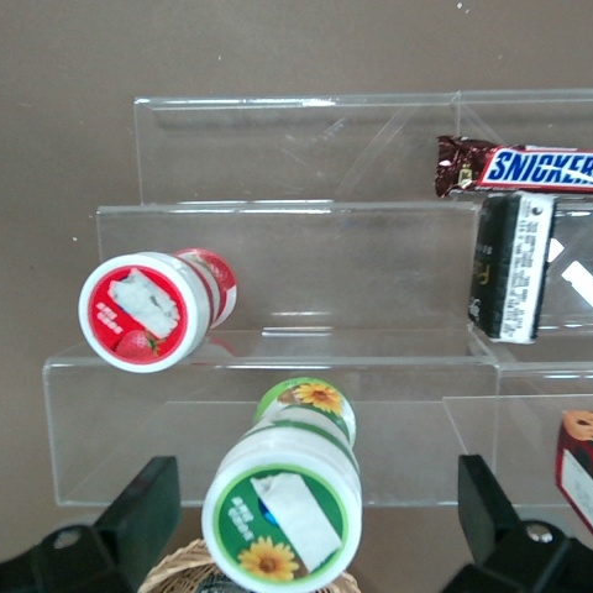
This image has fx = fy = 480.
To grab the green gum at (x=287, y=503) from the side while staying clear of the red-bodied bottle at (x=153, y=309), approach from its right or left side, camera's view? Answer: Right.
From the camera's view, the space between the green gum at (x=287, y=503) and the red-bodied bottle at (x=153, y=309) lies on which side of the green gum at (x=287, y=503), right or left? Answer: Left.
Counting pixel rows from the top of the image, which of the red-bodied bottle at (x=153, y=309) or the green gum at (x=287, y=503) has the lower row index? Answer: The red-bodied bottle.
